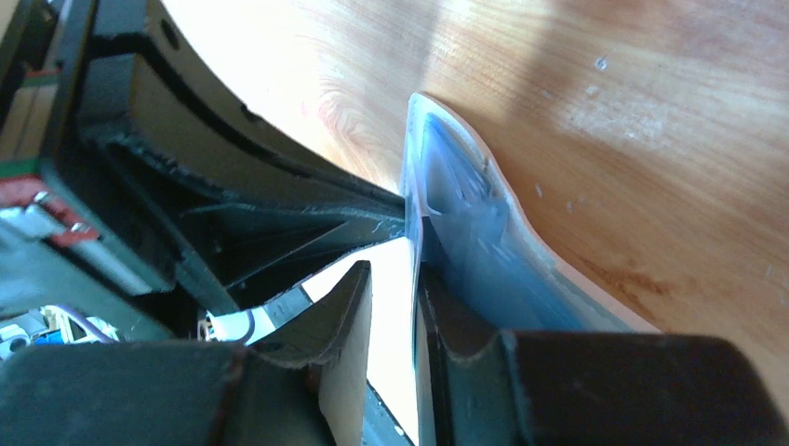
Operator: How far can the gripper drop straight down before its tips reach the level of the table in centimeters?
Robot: Roughly 3.7 centimeters.
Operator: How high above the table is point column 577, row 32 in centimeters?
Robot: Roughly 0.0 centimeters.
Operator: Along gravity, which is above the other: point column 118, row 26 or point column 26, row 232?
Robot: Point column 26, row 232.
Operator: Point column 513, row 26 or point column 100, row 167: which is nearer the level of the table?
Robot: Point column 513, row 26.
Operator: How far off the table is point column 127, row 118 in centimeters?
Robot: Roughly 10.0 centimeters.
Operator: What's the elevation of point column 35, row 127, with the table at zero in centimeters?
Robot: Roughly 11.4 centimeters.
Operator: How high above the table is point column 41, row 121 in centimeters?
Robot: Roughly 11.3 centimeters.
